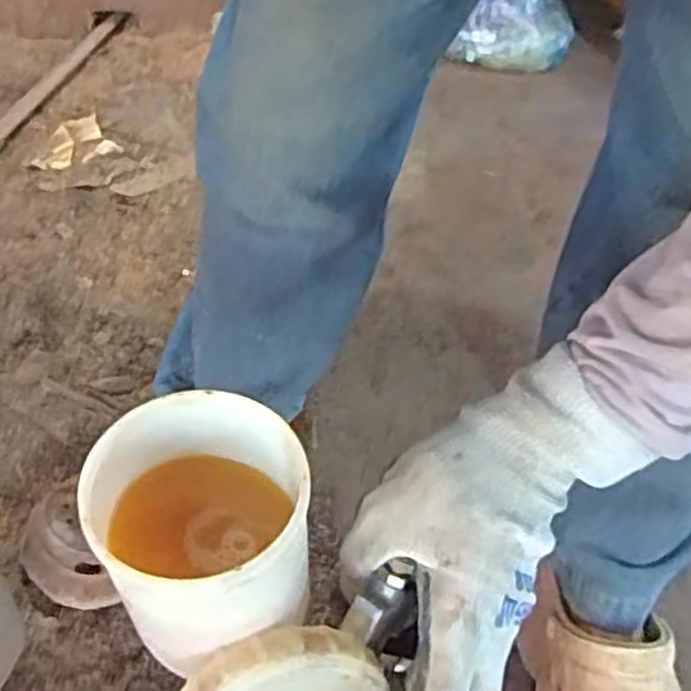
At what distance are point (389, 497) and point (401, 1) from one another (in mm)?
292

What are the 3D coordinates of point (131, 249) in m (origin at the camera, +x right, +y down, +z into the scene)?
(-0.301, -0.134, 1.037)

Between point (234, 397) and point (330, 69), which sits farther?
point (330, 69)

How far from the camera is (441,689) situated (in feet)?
1.00

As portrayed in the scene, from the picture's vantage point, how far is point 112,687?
0.64 meters

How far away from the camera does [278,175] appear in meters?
0.52

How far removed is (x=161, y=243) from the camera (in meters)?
1.05

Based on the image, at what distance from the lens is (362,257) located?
596mm

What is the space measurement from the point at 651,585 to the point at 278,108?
0.46 metres

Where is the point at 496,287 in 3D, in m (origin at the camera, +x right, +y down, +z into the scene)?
(0.188, -0.081, 1.117)

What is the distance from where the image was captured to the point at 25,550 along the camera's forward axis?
0.65 m

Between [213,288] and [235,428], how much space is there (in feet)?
1.06

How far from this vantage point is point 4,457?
782mm

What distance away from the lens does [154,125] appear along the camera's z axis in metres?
1.26

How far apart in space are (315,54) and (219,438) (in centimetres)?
25.5

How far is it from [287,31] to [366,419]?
55.7cm

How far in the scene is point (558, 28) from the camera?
1.64m

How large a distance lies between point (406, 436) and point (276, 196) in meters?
0.47

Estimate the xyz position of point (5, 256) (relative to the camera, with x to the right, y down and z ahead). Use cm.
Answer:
(-46.8, -12.3, 99.8)
